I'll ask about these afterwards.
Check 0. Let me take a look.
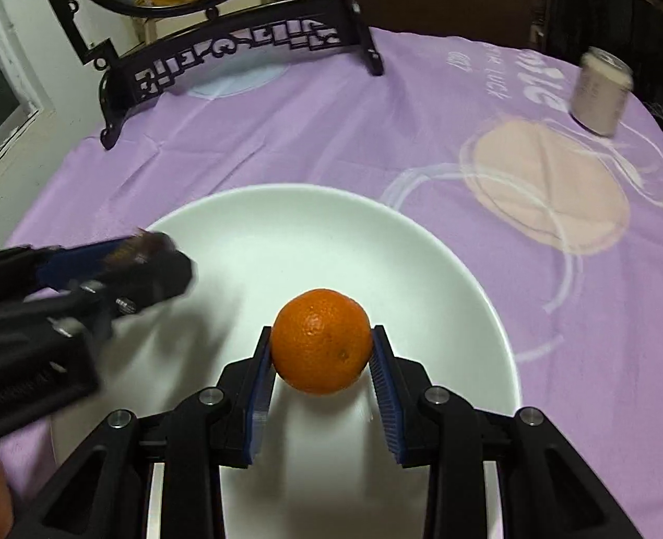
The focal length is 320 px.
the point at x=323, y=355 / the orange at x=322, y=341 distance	5 mm
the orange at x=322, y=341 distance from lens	99 mm
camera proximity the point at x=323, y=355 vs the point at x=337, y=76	the point at x=323, y=355
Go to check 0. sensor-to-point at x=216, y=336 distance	176 mm
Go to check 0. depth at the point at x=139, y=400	158 mm
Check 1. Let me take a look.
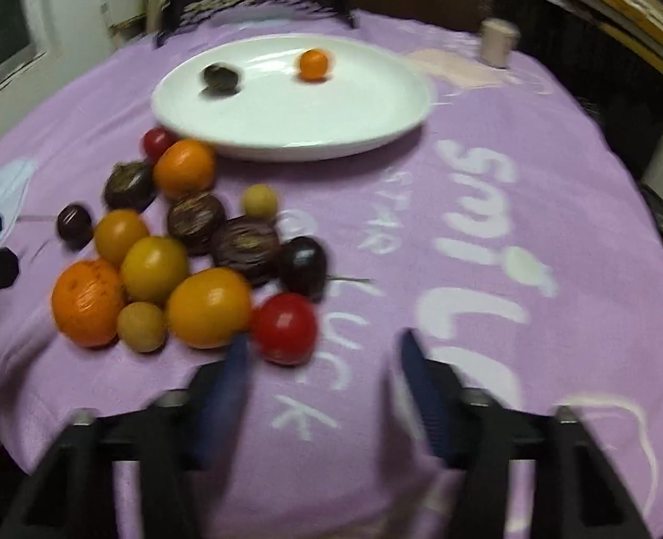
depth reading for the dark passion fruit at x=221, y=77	249 mm
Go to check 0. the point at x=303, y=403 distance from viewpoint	152 mm
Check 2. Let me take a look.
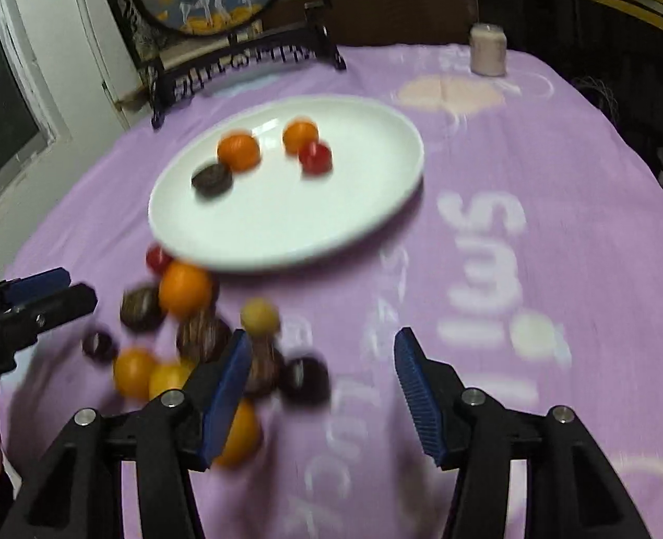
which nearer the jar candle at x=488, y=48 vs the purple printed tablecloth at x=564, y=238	the purple printed tablecloth
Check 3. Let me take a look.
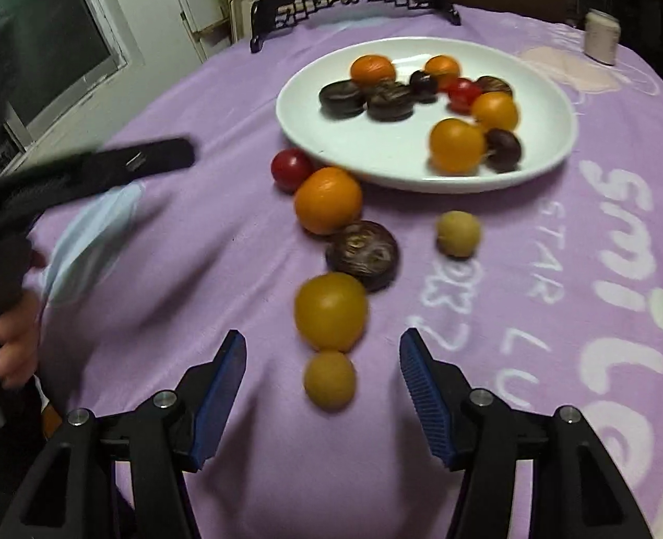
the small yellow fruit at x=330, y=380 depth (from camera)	128 mm
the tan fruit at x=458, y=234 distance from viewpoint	159 mm
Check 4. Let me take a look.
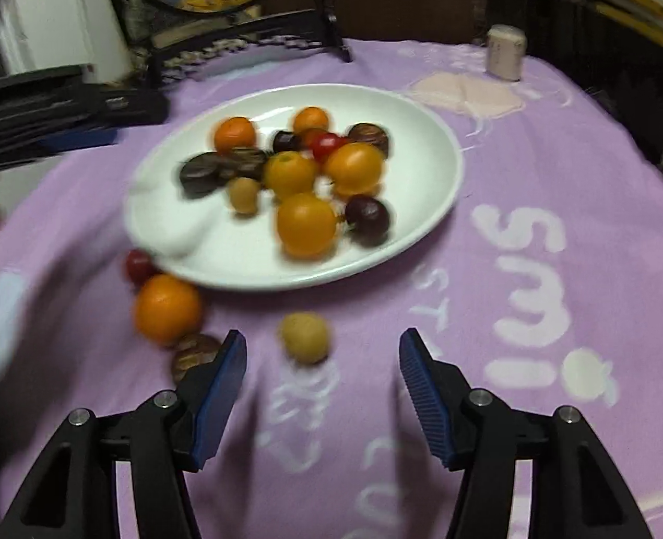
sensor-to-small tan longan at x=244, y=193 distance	204 mm
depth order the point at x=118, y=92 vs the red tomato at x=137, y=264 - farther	the red tomato at x=137, y=264
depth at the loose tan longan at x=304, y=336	144 mm
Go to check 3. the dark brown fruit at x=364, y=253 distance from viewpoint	160 mm
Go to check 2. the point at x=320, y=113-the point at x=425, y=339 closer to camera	the point at x=425, y=339
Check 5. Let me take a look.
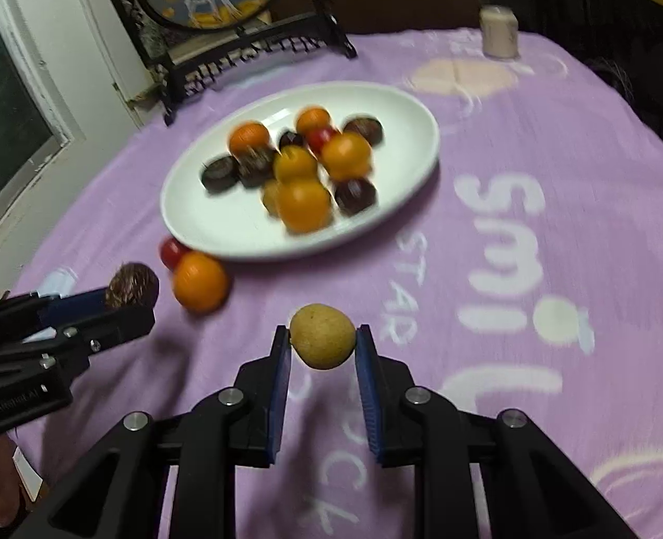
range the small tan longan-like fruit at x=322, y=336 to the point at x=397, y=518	97 mm
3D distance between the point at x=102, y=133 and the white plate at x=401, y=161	1458 mm
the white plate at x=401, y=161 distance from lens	252 mm
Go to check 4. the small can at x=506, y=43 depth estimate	348 mm
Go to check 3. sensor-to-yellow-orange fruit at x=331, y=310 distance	136 mm
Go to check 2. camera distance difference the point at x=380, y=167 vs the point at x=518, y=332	109 mm
